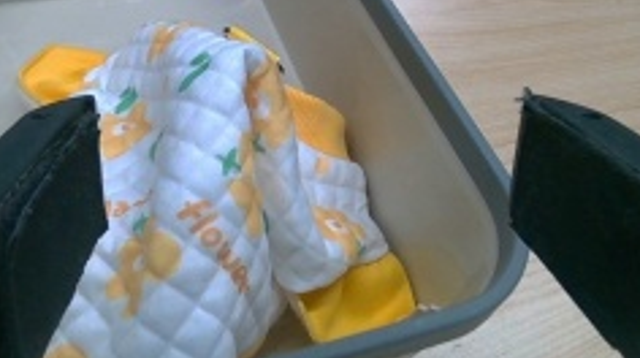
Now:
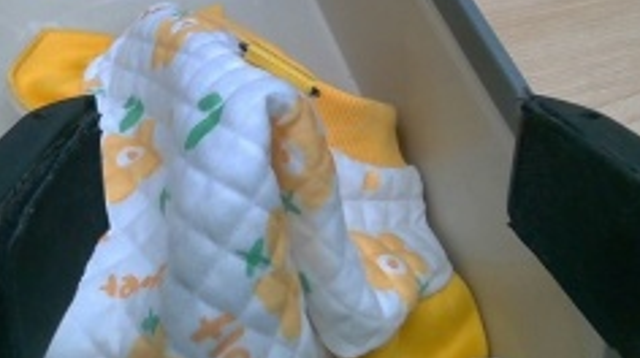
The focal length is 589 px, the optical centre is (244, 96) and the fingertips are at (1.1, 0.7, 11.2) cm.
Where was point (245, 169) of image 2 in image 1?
[226, 96]
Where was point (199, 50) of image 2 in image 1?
[190, 36]
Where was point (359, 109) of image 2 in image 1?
[315, 107]
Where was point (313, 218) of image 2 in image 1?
[275, 155]
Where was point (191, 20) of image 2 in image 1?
[183, 23]
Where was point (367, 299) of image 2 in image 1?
[315, 235]
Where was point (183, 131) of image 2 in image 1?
[176, 83]
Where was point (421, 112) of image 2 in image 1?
[366, 123]
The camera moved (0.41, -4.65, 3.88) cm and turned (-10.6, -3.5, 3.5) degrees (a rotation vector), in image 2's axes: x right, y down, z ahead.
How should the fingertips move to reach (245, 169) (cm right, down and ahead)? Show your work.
Match in image 1: (226, 96)
Lens distortion: small
With the camera's turn undone = (226, 96) rotated by (10.6, 3.5, -3.5) degrees = (259, -14)
Parallax in y = -14 − 169 = -183 px
Pixels from centre = -14 − 96 = -110 px
Depth = (focal length × move down − pixels from centre × move ahead) ÷ parallax = (589 × (-4.65) − (-110) × 3.88) ÷ (-183) = (-2738.85 − (-426.8)) ÷ (-183) = -2312.05 ÷ (-183) = 12.6 cm
Right of the camera = (x − centre x) × depth ÷ focal length = (245 − 244) × 12.6 ÷ 589 = 0.0 cm
Down from the camera = (y − centre y) × depth ÷ focal length = (169 − 96) × 12.6 ÷ 589 = 1.6 cm
Offset = (right, down, depth) − fingertips = (0.0, 1.6, 12.6) − (1.1, 0.7, 11.2) = (-1.1, 0.9, 1.4) cm
Is that point where the fingertips would close? maybe
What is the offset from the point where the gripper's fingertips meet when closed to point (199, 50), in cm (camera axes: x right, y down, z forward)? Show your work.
Match in image 1: (190, 36)
Lens distortion: small
With the camera's turn undone = (190, 36) rotated by (10.6, 3.5, -3.5) degrees = (218, -75)
Parallax in y = -75 − 50 = -125 px
Pixels from centre = -75 − 96 = -171 px
Depth = (focal length × move down − pixels from centre × move ahead) ÷ parallax = (589 × (-4.65) − (-171) × 3.88) ÷ (-125) = (-2738.85 − (-663.48)) ÷ (-125) = -2075.37 ÷ (-125) = 16.6 cm
Right of the camera = (x − centre x) × depth ÷ focal length = (199 − 244) × 16.6 ÷ 589 = -1.3 cm
Down from the camera = (y − centre y) × depth ÷ focal length = (50 − 96) × 16.6 ÷ 589 = -1.3 cm
Offset = (right, down, depth) − fingertips = (-1.3, -1.3, 16.6) − (1.1, 0.7, 11.2) = (-2.4, -2.0, 5.4) cm
Is that point where the fingertips would close? no
